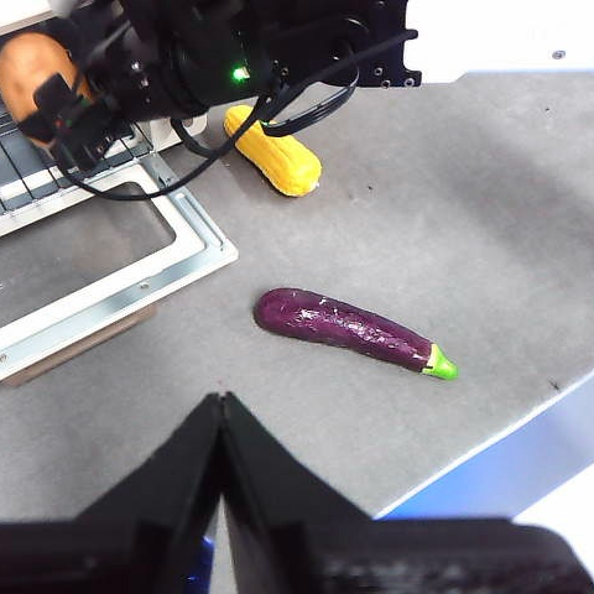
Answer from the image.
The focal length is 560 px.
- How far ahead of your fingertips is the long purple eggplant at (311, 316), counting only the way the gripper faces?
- 32 centimetres in the pointing direction.
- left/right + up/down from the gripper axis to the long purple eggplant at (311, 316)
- It's 7 centimetres right and 11 centimetres down.
